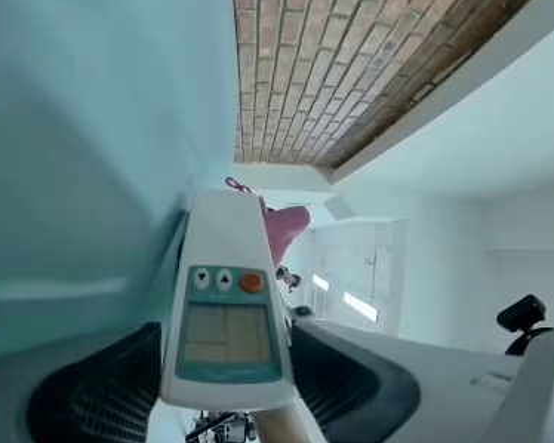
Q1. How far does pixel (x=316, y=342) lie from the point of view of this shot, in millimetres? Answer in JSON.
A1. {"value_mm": 77}

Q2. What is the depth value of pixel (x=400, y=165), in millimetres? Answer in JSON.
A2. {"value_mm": 1101}

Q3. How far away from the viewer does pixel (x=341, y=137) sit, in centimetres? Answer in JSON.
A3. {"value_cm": 111.3}

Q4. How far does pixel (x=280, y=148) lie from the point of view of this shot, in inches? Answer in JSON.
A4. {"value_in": 50.6}

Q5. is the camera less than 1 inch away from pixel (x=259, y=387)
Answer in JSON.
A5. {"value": false}

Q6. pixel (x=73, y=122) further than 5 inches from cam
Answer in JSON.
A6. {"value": false}

